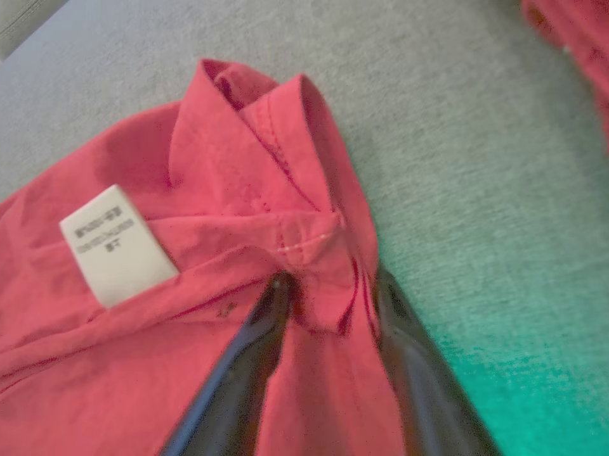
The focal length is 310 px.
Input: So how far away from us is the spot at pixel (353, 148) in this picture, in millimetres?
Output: 109 mm
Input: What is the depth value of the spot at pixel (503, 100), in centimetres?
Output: 9.0 cm
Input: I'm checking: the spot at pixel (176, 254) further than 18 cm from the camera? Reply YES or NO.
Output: NO
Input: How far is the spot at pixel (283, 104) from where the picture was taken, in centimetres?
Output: 10.5 cm
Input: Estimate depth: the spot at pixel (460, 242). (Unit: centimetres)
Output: 8.8 cm
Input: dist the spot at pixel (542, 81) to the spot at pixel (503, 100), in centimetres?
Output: 1.1 cm
